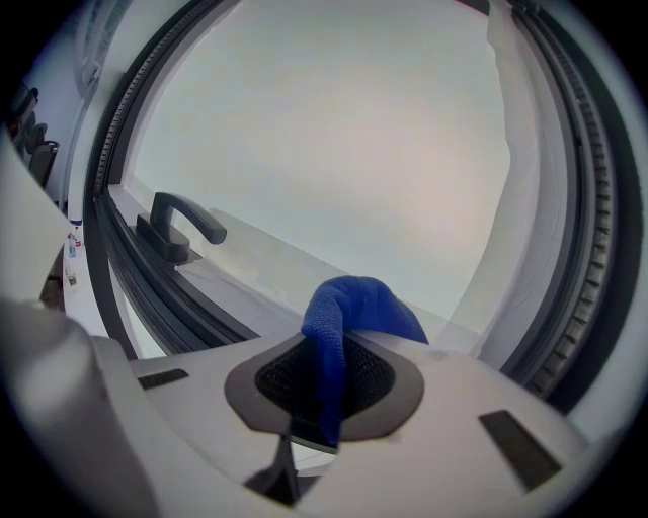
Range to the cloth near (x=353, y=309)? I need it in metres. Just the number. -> 0.098
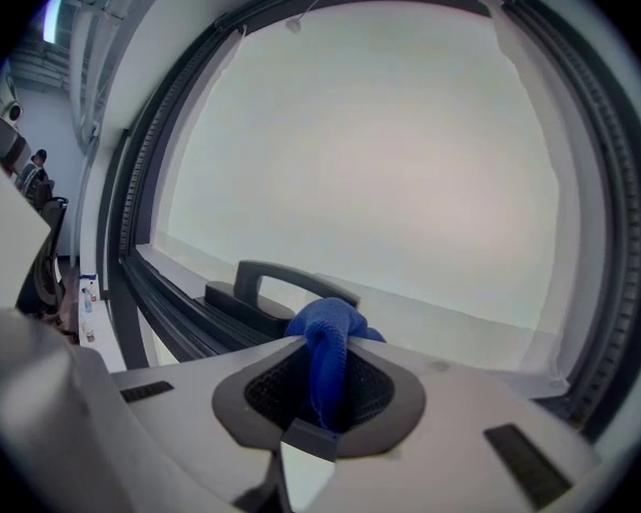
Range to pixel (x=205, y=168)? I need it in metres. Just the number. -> 0.233
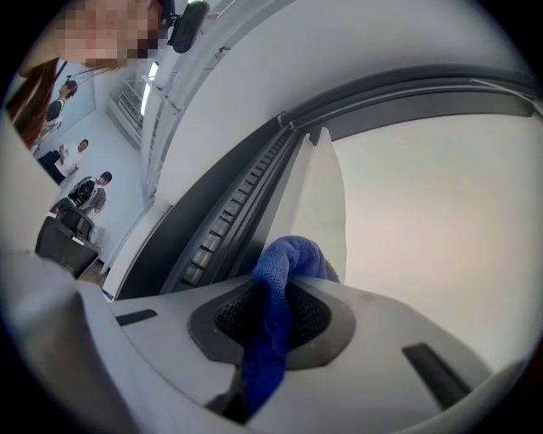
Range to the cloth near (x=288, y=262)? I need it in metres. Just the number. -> 0.095
